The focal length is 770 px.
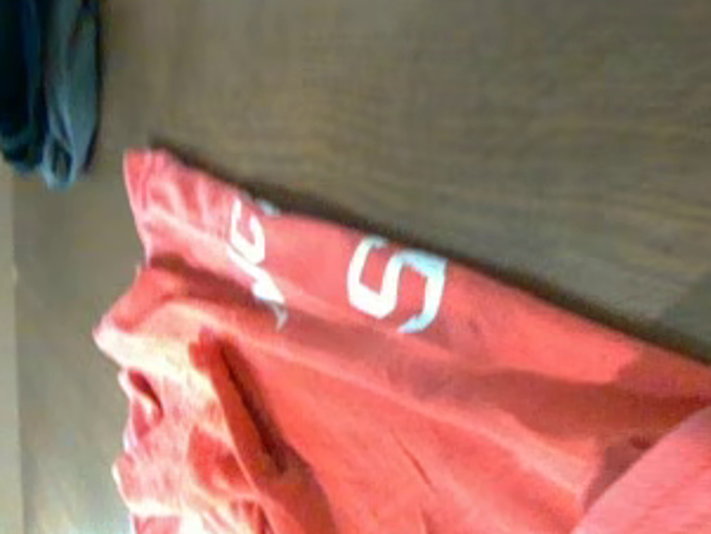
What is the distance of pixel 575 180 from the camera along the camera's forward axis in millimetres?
197

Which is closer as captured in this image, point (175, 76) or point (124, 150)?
point (175, 76)

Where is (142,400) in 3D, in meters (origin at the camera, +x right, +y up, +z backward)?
(-0.125, -0.080, -0.471)

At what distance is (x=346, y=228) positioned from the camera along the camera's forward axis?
30.0 centimetres

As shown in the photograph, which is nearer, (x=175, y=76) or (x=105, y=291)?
(x=175, y=76)

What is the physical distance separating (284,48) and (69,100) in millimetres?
321

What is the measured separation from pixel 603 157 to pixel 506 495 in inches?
3.95

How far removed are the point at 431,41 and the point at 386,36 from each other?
28mm

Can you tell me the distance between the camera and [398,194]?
26.9cm

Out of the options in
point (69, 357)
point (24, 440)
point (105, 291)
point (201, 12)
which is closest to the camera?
point (201, 12)

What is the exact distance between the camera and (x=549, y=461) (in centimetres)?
19.5

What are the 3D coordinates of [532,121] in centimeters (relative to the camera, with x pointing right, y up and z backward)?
(4.9, 4.0, -21.0)

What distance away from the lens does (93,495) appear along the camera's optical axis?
0.71 metres

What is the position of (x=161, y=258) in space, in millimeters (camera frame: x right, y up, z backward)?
(-103, 4, -429)

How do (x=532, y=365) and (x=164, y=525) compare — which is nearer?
(x=532, y=365)

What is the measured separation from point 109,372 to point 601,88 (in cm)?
53.4

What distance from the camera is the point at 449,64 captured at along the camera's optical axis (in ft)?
0.79

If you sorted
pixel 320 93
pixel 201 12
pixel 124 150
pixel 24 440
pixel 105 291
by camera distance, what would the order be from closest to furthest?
pixel 320 93, pixel 201 12, pixel 124 150, pixel 105 291, pixel 24 440

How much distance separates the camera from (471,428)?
226mm

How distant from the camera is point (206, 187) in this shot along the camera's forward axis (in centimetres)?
40.0

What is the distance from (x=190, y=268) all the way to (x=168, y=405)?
0.281 feet

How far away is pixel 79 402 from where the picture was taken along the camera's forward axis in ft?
2.43
